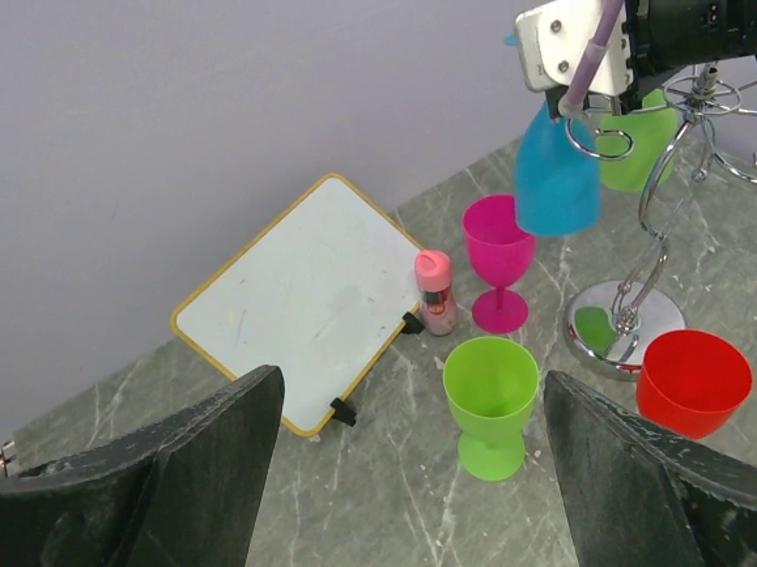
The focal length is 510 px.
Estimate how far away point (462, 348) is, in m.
0.471
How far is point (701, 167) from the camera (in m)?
0.469
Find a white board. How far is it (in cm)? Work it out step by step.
Location: (311, 301)
Edge pixels: (248, 245), (378, 354)
Size in pixels = sqrt((378 - 248)^2 + (354 - 245)^2) = 170 px
True size: about 20.8 cm
Distance from the camera = focal length * true size / size in pixels = 510 * 20.8 / 170 = 62.4 cm
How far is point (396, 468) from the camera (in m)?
0.579
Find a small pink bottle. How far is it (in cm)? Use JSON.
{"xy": [434, 271], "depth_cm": 58.2}
